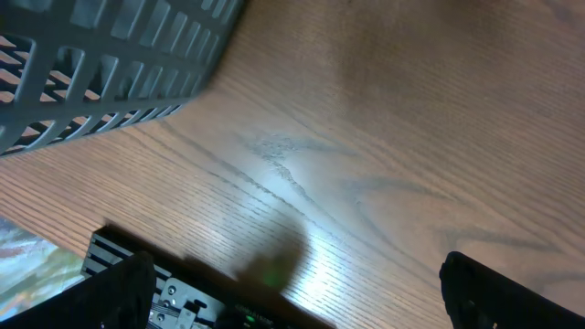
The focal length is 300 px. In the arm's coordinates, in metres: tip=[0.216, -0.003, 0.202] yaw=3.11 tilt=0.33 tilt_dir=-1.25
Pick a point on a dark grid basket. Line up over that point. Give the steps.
Dark grid basket: pixel (108, 60)
Going straight down, the gripper lands at: (317, 166)
Gap right in the picture ≈ -0.105 m
Gap up in the picture ≈ 0.078 m
Picture right, in the arm's axes = (cos(yaw), sin(yaw)) = (cos(3.11), sin(3.11)) = (-1.000, 0.032)
Picture up, in the arm's axes = (-sin(yaw), cos(yaw)) = (-0.032, -1.000)
Move = gap right × picture right + gap up × picture up = -0.105 × (-1.000, 0.032) + 0.078 × (-0.032, -1.000) = (0.103, -0.081) m
Target = tip + move = (0.216, -0.003) + (0.103, -0.081) = (0.319, -0.084) m
Distance to move = √(0.103² + (-0.081)²) = 0.131 m
Lined up before moving (within 0.02 m)? 0.131 ≥ 0.02, so no
